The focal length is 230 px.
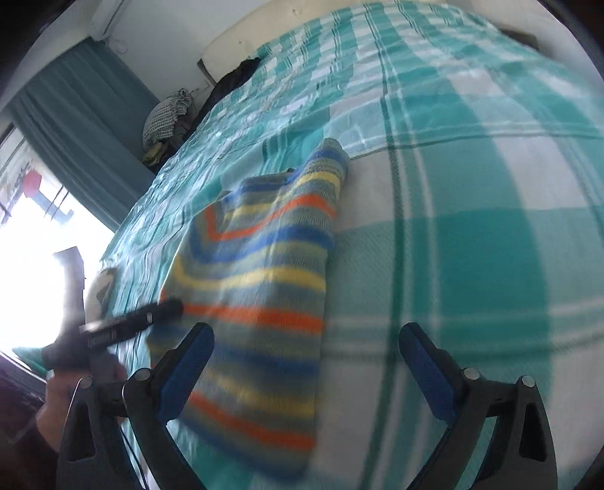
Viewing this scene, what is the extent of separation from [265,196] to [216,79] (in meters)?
1.75

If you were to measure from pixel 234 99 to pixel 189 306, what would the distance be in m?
1.28

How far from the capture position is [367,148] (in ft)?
0.63

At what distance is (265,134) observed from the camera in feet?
1.24

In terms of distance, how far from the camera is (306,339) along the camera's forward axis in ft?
0.39

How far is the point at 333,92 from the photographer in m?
0.36

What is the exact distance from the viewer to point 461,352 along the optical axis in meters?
0.09

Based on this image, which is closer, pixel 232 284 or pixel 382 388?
pixel 382 388

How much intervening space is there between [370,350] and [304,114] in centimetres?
36.2

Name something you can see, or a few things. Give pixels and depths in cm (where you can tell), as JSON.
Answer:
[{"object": "cream headboard", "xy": [234, 41]}, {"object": "sweater", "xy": [264, 271], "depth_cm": 14.0}, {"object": "teal curtain", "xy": [82, 124]}, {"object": "bright window", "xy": [34, 271]}, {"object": "dark garment", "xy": [234, 82], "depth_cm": 100.1}]

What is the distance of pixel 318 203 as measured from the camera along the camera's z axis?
15.1cm

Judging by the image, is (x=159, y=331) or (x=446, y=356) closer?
(x=446, y=356)

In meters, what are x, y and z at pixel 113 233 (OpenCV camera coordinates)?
(-1.644, -0.216, 1.479)

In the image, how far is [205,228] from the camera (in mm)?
237

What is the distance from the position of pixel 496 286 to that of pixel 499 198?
0.198 feet

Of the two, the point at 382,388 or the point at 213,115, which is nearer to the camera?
the point at 382,388

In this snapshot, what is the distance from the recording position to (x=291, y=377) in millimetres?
111

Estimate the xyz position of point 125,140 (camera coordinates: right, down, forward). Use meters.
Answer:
(-1.591, -1.047, 1.390)
